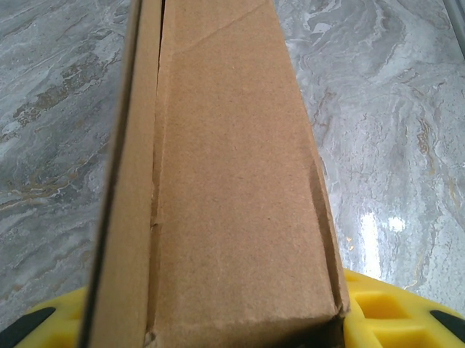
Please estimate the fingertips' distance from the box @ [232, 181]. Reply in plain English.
1.6 in in a straight line.
